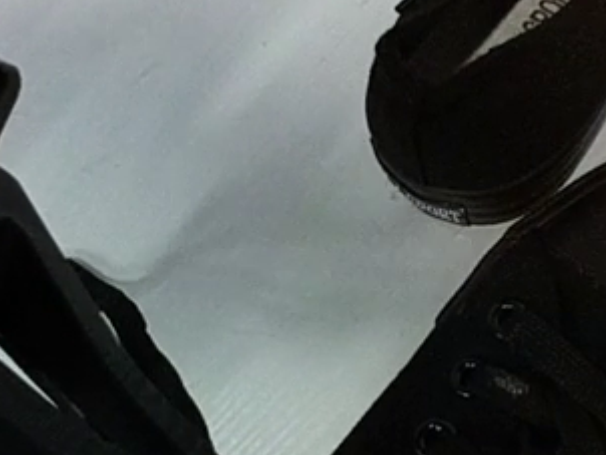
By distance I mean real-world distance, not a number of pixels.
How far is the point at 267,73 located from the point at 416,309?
102 millimetres

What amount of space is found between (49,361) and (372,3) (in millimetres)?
191

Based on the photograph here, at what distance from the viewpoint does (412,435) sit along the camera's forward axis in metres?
0.152

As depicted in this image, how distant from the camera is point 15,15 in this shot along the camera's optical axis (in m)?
0.303

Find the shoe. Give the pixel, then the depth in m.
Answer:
(596, 381), 0.143 m

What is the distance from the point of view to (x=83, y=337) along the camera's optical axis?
9.8cm

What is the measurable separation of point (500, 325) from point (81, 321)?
0.098m

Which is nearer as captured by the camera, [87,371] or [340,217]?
[87,371]

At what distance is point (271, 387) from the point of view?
211mm

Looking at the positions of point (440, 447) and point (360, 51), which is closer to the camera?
point (440, 447)

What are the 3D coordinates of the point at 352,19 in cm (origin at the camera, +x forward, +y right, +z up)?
(24.6, 1.9, 7.6)

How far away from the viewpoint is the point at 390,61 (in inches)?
6.09

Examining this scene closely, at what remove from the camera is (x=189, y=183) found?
0.243 meters

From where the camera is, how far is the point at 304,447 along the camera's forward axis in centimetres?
20.2

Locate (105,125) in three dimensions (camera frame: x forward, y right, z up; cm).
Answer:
(26.3, -7.7, 4.1)

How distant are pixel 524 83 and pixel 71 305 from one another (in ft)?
0.398

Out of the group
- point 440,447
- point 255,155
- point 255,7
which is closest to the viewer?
point 440,447

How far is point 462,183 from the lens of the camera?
18.0cm
